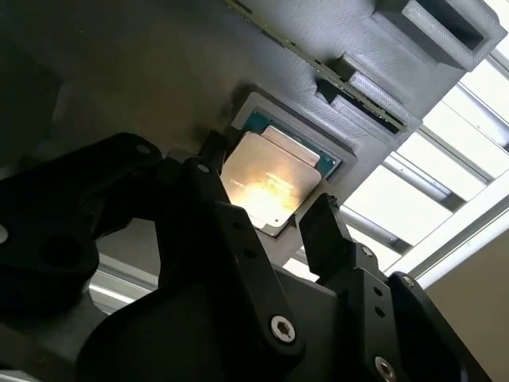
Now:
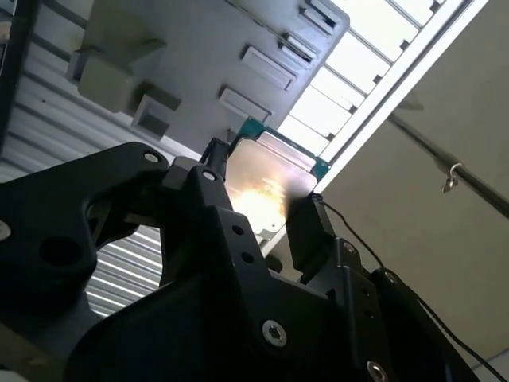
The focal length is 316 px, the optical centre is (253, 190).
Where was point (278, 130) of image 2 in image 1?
hidden
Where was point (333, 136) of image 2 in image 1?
[409, 246]
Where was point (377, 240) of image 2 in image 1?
hidden
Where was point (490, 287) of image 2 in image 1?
out of view
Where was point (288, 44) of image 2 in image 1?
[347, 89]
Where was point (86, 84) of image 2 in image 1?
out of view
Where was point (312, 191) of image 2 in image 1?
moved
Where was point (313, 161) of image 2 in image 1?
moved
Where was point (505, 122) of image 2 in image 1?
out of view
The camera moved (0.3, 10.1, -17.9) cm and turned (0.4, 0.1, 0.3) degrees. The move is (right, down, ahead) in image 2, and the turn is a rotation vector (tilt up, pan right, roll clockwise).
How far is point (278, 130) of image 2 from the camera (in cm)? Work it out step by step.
Same point in image 1: hidden, so can't triangulate
Depth ~ 37.0 cm
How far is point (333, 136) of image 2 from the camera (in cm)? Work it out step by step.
Same point in image 1: (409, 246)
Lens distortion: small
Corrected for the turn = (409, 246) rotated by (-0.4, -0.1, -0.3) degrees = (409, 247)
Disparity in y = 247 - 136 = 111 px
Pixels from centre = 247 - 190 = 57 px
Depth = (focal length * move down - pixels from centre * move ahead) / disparity = (316 * 10.1 - 57 * (-17.9)) / 111 = (3191.6 - (-1020.3)) / 111 = 4211.9 / 111 = 37.9 cm
